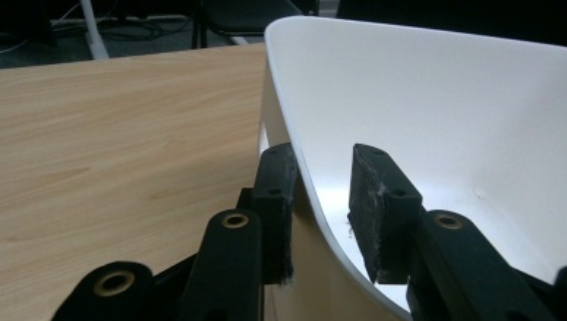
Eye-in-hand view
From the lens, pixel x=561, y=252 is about 223 mm away.
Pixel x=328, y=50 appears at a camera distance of 208 mm.
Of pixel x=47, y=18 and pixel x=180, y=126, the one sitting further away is pixel x=47, y=18.
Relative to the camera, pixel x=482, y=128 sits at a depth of 263 mm.
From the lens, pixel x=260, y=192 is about 76 mm away.
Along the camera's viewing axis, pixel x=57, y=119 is 316 mm out.
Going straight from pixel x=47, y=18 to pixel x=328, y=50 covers 1514 mm.
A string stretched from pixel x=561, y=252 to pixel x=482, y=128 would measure 108 mm.
